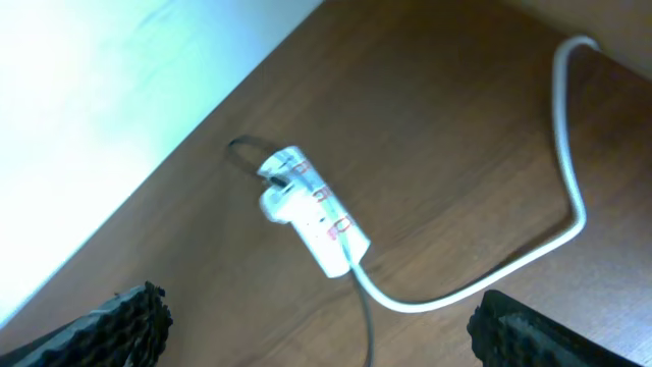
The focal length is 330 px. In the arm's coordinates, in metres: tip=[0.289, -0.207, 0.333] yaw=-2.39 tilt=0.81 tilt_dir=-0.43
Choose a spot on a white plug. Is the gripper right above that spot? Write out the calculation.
White plug: at (300, 203)
Going straight down, the gripper lands at: (429, 291)
Gap right in the image ≈ -0.159 m
Gap up in the image ≈ 0.116 m
Image right, in the arm's axes = (cos(yaw), sin(yaw)) = (cos(-2.39), sin(-2.39)) = (-0.731, -0.683)
Image up, in the arm's axes = (-sin(yaw), cos(yaw)) = (0.683, -0.731)
Move = gap right · image right + gap up · image up = -0.159 · (-0.731, -0.683) + 0.116 · (0.683, -0.731) = (0.195, 0.024) m
Target = tip + move = (0.289, -0.207) + (0.195, 0.024) = (0.484, -0.183) m
Distance to move = √(0.195² + 0.024²) = 0.196 m
Lined up (within 0.02 m)? 0.196 ≥ 0.02, so no
